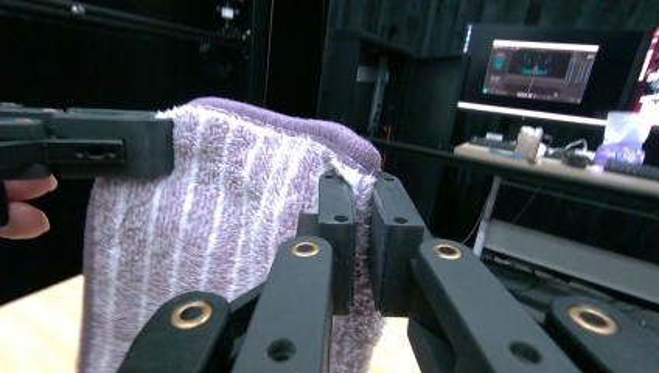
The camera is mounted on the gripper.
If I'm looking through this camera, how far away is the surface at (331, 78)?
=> About 62.9 inches.
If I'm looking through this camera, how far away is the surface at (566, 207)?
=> About 67.7 inches.
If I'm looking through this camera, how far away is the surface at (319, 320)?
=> About 2.0 inches.
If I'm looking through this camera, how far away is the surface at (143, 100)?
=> About 45.9 inches.
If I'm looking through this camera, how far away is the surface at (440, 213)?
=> About 81.5 inches.
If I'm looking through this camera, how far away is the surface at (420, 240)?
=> About 3.1 inches.
